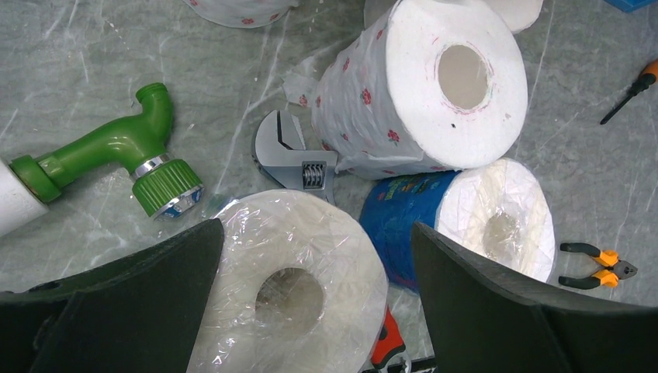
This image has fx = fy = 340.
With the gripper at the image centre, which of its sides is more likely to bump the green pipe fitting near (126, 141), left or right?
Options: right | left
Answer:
left
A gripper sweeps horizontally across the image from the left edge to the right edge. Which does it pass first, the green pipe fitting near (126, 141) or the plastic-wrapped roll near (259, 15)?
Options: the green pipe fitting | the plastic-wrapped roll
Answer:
the green pipe fitting
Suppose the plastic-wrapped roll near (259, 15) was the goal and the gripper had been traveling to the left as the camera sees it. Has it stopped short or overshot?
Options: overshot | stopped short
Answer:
stopped short
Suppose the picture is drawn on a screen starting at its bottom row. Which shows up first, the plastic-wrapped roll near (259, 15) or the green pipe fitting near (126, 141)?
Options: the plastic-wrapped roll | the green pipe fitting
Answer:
the green pipe fitting
